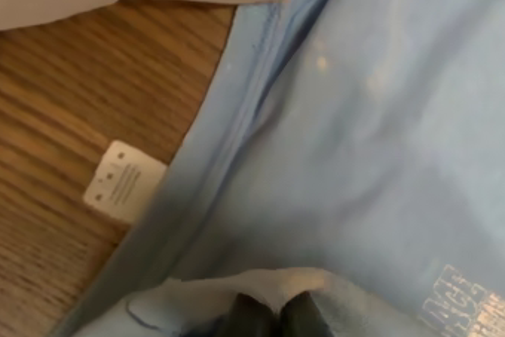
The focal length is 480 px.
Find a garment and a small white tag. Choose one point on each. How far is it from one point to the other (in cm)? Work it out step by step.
Garment: at (470, 140), depth ≈ 20.1 cm
Small white tag: at (129, 174), depth ≈ 18.1 cm
Offset across the image ≈ 13.6 cm
Depth offset = 20.1 − 18.1 = 2.0 cm
Distance = √(offset across the image² + depth offset²) = √(13.6² + 2.0²) = 13.7 cm
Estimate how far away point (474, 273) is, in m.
0.205
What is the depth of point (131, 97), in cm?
18.0
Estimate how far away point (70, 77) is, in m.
0.176
